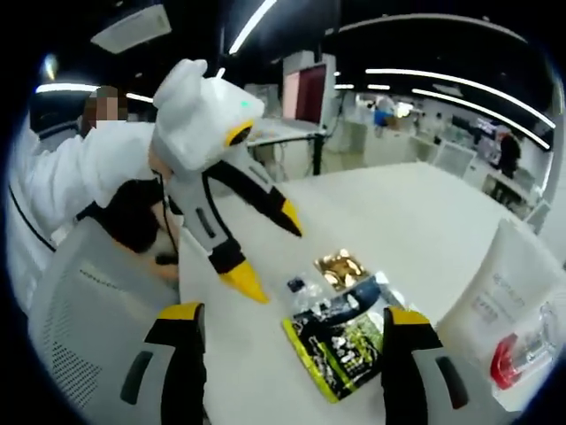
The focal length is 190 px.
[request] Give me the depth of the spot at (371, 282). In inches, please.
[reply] Somewhere near 9.6 in.
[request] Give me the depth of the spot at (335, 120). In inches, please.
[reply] Somewhere near 127.6 in.
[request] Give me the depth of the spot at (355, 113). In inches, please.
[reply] Somewhere near 110.1 in.
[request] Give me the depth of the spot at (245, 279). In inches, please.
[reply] Somewhere near 5.9 in.
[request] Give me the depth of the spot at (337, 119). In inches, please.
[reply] Somewhere near 124.9 in.
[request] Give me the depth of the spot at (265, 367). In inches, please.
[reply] Somewhere near 6.1 in.
